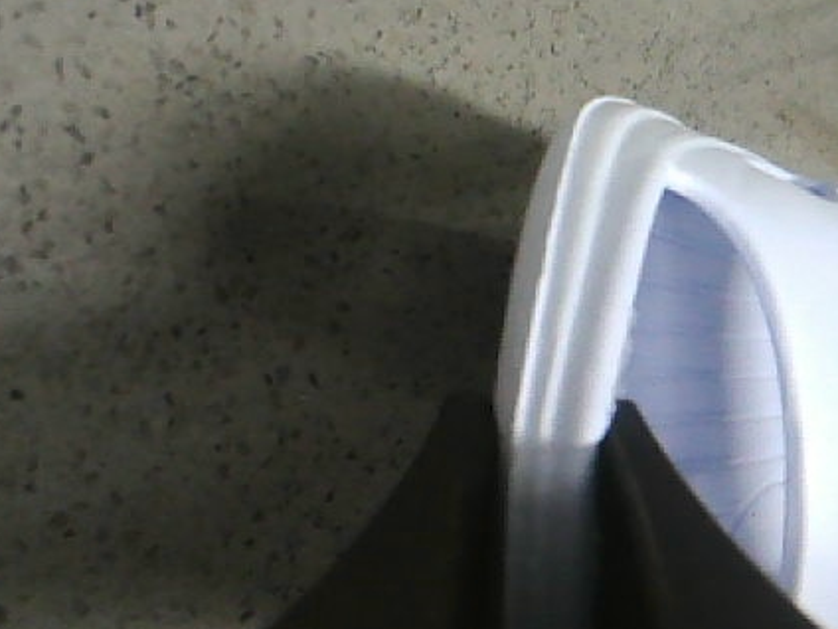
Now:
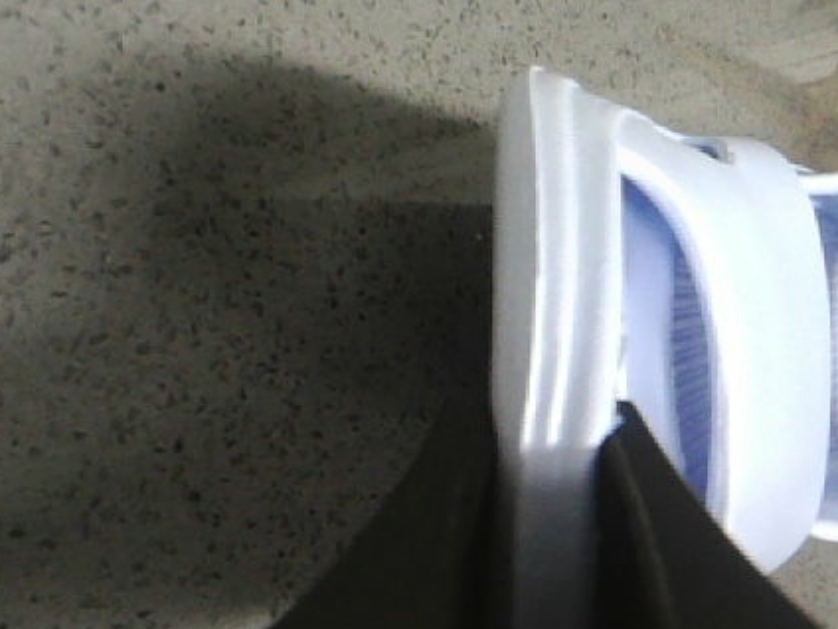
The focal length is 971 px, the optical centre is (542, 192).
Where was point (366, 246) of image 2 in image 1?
hidden
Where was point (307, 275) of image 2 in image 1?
hidden
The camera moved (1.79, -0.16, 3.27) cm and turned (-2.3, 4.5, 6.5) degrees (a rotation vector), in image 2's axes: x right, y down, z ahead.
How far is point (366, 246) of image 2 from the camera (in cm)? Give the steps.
In image 1: hidden, so can't triangulate
Estimated depth ≈ 22.1 cm
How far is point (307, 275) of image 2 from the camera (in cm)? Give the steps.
In image 1: hidden, so can't triangulate
Estimated depth ≈ 20.4 cm
